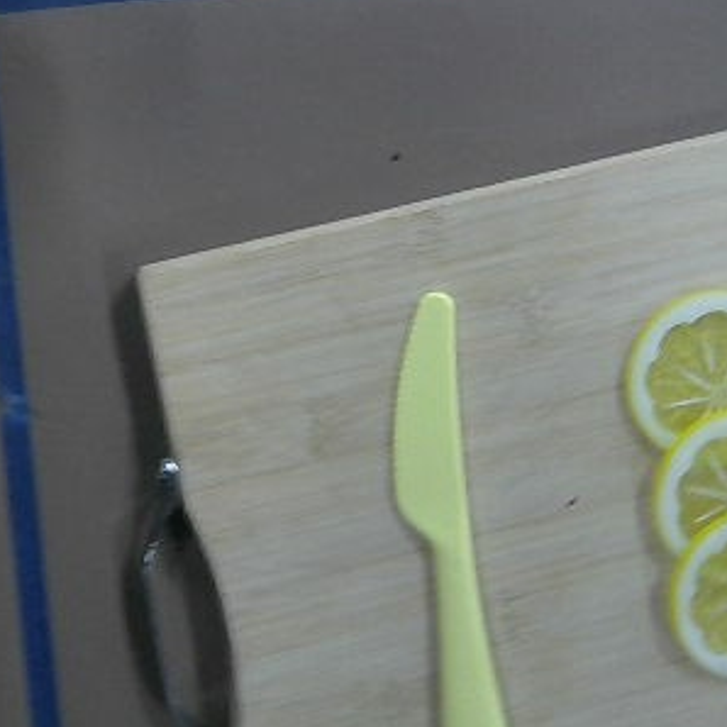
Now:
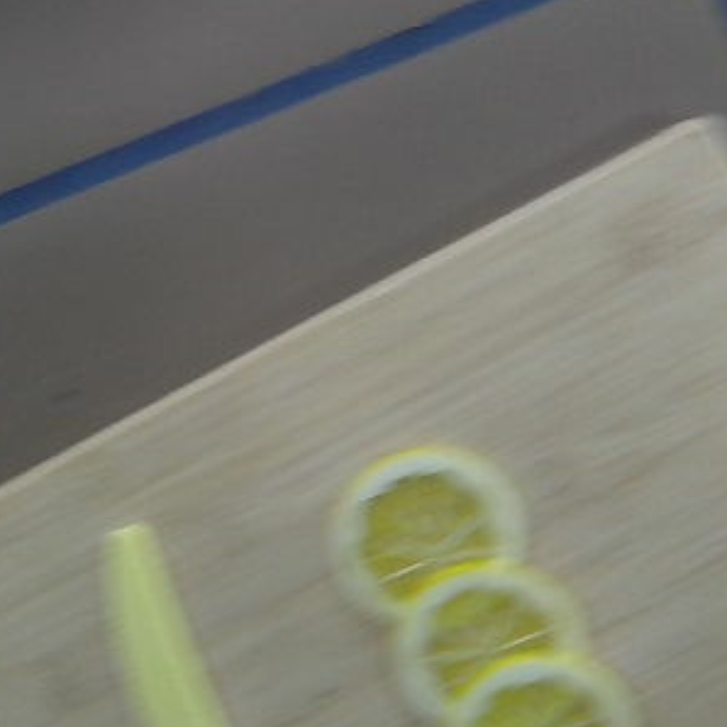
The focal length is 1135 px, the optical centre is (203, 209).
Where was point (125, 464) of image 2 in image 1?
[451, 235]
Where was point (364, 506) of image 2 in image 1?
[669, 331]
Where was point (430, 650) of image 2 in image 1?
[686, 482]
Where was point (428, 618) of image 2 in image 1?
[696, 451]
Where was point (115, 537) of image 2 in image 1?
[432, 299]
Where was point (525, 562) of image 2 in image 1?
out of view
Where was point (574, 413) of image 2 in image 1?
out of view
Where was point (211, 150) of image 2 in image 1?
out of view
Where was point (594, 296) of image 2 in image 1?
out of view
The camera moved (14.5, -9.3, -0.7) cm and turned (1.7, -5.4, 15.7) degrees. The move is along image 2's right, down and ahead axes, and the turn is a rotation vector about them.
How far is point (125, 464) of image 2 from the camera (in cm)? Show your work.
Same point in image 1: (451, 235)
Lens distortion: small
Without the rotation = (451, 235) rotated by (-1.7, 5.4, -15.7) degrees = (567, 185)
Shift in x = 567 - 125 = 442 px
Pixels from centre = 567 - 203 = 364 px
Depth = (focal length * move right - pixels from centre * move ahead) / shift = (1135 * 14.5 - 364 * (-0.7)) / 442 = (16457.5 - (-254.8)) / 442 = 16712.3 / 442 = 37.8 cm
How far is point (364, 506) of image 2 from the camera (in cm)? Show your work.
Same point in image 1: (669, 331)
Lens distortion: small
Without the rotation = (669, 331) rotated by (-1.7, 5.4, -15.7) degrees = (821, 219)
Shift in x = 821 - 364 = 457 px
Pixels from centre = 821 - 203 = 618 px
Depth = (focal length * move right - pixels from centre * move ahead) / shift = (1135 * 14.5 - 618 * (-0.7)) / 457 = (16457.5 - (-432.6)) / 457 = 16890.1 / 457 = 37.0 cm
